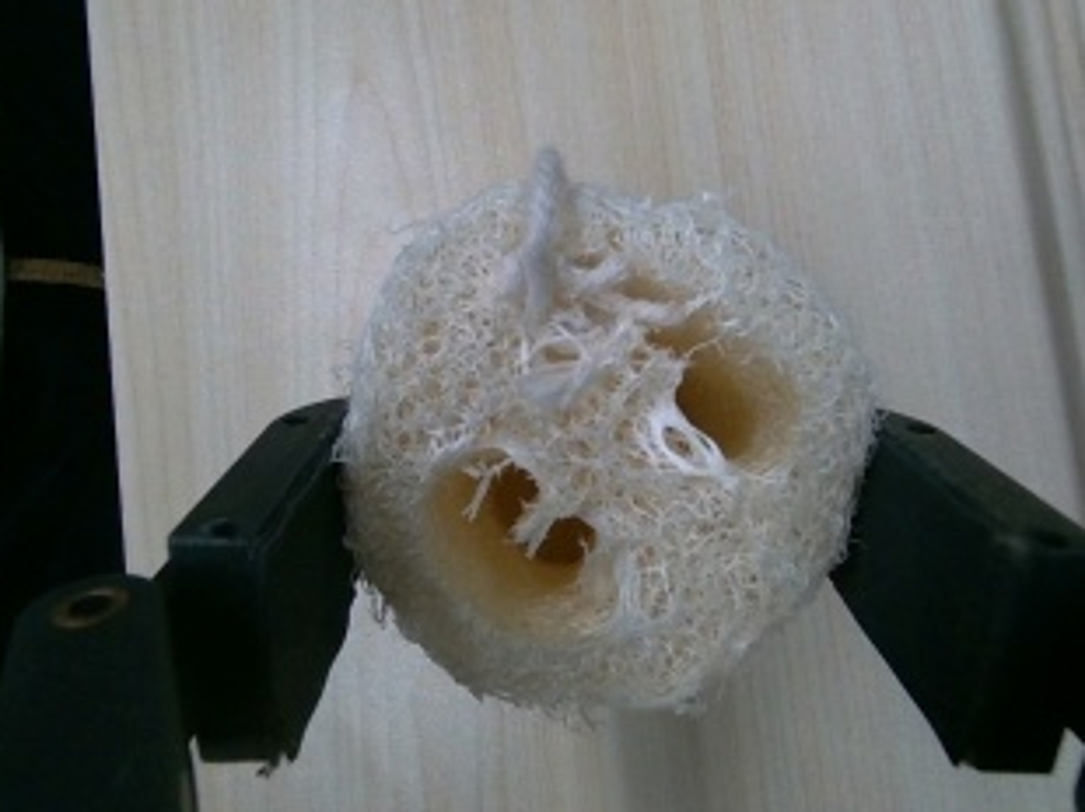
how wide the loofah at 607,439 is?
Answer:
My estimate is 5 cm.
